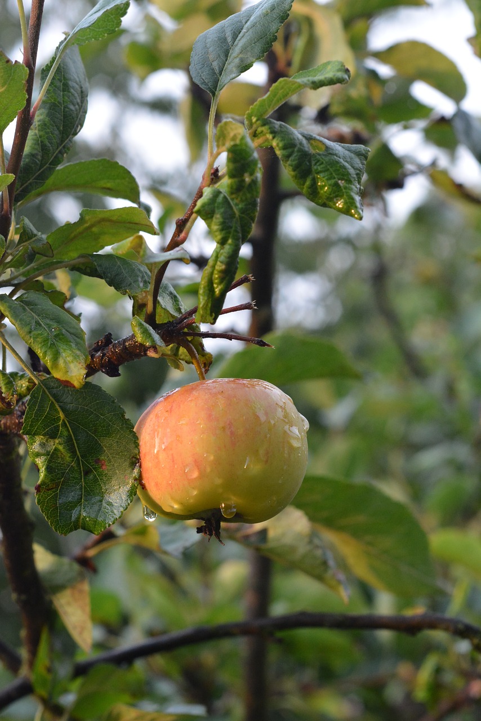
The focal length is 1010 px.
- the green leaf located at [228, 217] depth value: 38.0 centimetres
- the apple distance to camera: 41.7 centimetres
- the thin twig located at [230, 337] / the green leaf located at [228, 217] distance: 6.2 centimetres
- pixel [249, 473]–pixel [240, 179] distance: 12.0 centimetres
- lens-to-thin twig located at [230, 337] distance: 42.3 centimetres
- pixel [230, 220] depth: 38.0 centimetres
- estimated depth of pixel [240, 179]: 38.1 centimetres
